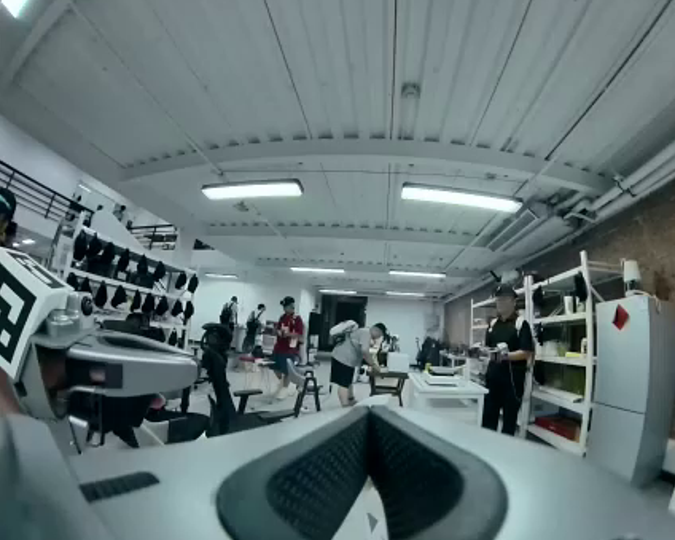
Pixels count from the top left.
- In this picture, how far from the camera is pixel (363, 215)? [feet] Just the number.
= 11.9
- Tell me the distance between the camera and pixel (503, 217). [feet] Just the number.
= 9.5
- How far does pixel (358, 354) lie from the point of view of this shot? [feet] Just the number.
= 10.8
